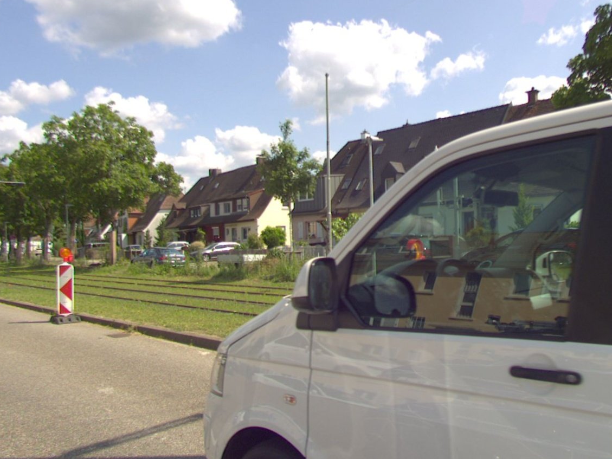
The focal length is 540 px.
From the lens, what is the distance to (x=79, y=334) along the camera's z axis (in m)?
10.2

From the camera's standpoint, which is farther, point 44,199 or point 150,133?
point 44,199

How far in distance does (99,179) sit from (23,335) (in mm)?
32498

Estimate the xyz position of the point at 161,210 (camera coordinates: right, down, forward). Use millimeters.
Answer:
(-18908, -2400, 73761)

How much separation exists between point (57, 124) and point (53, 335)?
1216 inches

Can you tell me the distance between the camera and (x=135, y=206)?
35.8m

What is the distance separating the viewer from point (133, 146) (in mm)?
40243

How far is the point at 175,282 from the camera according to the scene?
25.0 m

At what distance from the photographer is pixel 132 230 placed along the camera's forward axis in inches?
3113

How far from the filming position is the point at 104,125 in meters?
37.1

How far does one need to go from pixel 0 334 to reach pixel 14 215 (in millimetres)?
56003

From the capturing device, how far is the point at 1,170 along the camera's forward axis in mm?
61878

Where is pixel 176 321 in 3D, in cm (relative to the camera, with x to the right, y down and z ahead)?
(-245, 171, 1054)

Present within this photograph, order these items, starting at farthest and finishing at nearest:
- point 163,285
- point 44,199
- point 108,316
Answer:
point 44,199 > point 163,285 > point 108,316

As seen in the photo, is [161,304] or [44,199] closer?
[161,304]

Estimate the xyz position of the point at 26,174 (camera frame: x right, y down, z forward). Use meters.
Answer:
(-26.61, -5.09, 54.81)

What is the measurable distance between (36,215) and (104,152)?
1089 inches

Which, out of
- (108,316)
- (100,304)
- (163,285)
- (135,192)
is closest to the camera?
(108,316)

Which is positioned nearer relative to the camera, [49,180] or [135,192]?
[135,192]

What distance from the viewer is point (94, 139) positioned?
1539 inches

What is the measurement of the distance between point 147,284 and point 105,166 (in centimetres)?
1457

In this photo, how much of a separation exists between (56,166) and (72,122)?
10045 mm

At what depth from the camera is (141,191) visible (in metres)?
35.7
